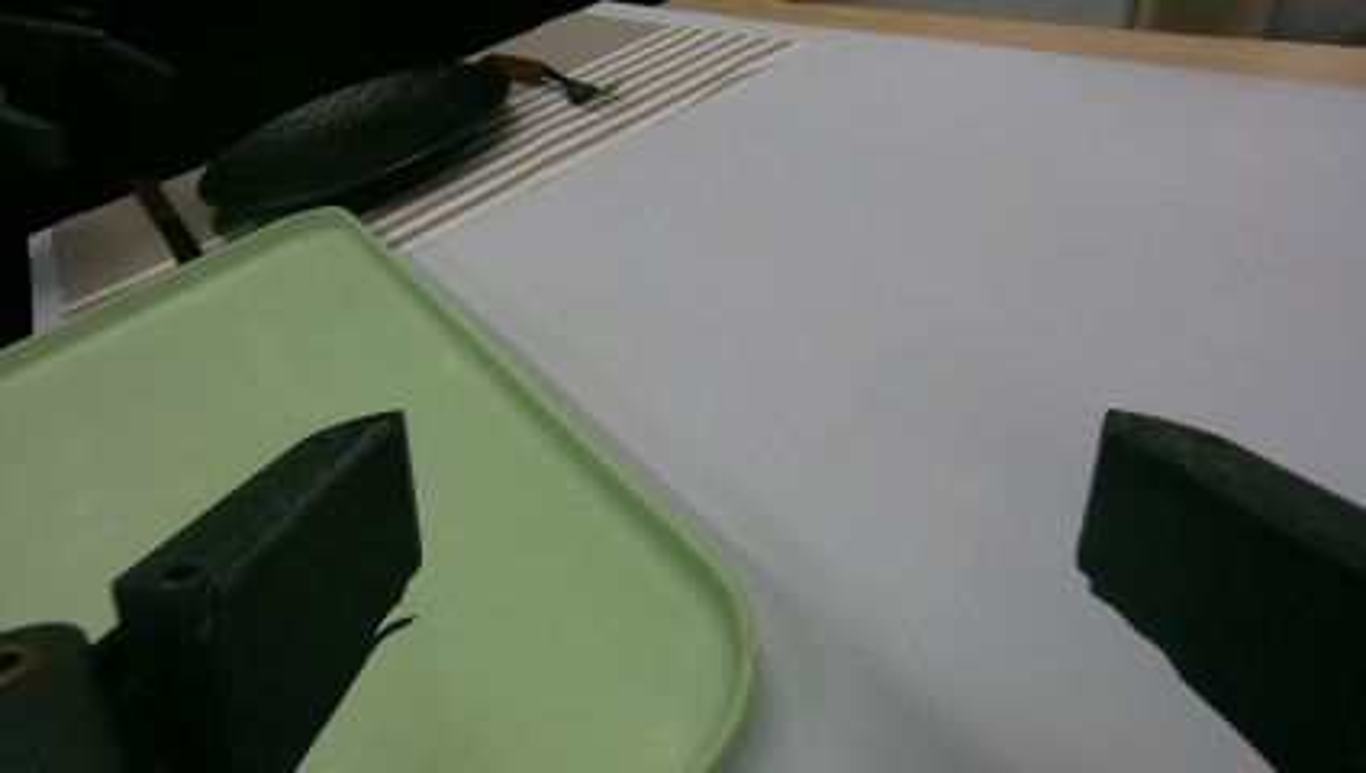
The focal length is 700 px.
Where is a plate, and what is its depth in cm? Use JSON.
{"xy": [372, 130], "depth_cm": 48.3}
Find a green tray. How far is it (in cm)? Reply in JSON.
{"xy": [571, 658], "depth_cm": 16.7}
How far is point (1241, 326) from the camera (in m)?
0.21
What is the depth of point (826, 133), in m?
0.36
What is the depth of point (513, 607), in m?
0.18
